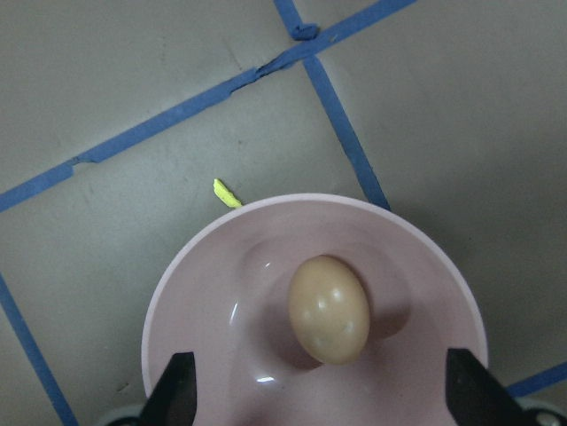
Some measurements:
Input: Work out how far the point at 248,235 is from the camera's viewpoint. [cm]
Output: 19 centimeters.
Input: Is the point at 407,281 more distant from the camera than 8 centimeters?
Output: Yes.
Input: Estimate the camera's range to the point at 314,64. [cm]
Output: 21 centimeters.
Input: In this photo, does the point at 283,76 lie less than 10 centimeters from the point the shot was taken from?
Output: No.
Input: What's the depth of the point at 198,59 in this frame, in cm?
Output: 21 centimeters.
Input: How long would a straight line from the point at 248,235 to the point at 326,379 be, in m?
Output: 0.09 meters.
